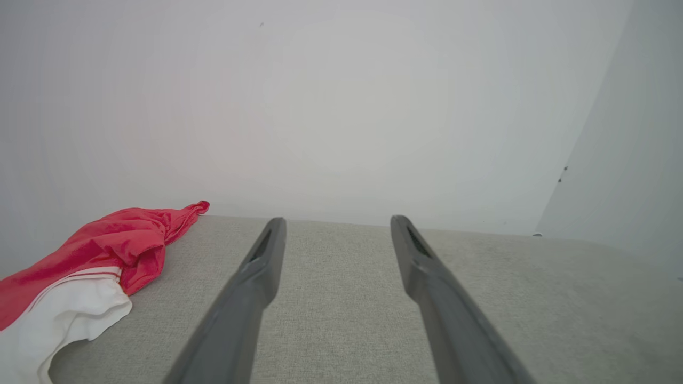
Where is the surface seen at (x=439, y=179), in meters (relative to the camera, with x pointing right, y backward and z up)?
(0.248, -0.652, 0.013)

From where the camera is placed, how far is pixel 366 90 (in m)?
0.56

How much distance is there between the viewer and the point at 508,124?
61.9cm

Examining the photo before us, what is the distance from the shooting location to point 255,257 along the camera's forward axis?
0.09 metres

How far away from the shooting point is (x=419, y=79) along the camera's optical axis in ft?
1.84

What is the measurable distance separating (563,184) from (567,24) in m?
0.40

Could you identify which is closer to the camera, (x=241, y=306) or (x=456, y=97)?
(x=241, y=306)

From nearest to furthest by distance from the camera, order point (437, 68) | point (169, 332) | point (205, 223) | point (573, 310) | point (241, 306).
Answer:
point (241, 306)
point (169, 332)
point (573, 310)
point (205, 223)
point (437, 68)

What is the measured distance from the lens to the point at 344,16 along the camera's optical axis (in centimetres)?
50.1

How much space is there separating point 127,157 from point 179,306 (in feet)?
1.44

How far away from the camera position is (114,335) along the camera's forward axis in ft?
0.79

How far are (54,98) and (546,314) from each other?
916 millimetres

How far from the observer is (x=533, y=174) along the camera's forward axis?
677mm

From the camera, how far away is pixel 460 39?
539 mm

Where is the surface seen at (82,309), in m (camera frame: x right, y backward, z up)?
(-0.246, -0.237, -0.120)

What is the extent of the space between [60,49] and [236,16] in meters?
0.35

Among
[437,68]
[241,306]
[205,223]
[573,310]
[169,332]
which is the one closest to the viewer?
[241,306]

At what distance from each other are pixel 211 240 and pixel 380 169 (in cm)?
38.8

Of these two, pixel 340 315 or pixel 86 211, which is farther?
pixel 86 211

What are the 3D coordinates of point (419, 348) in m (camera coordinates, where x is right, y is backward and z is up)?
(0.078, -0.254, -0.161)

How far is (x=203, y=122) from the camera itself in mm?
542

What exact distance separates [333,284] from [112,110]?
1.852 ft

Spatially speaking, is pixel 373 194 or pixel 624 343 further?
pixel 373 194
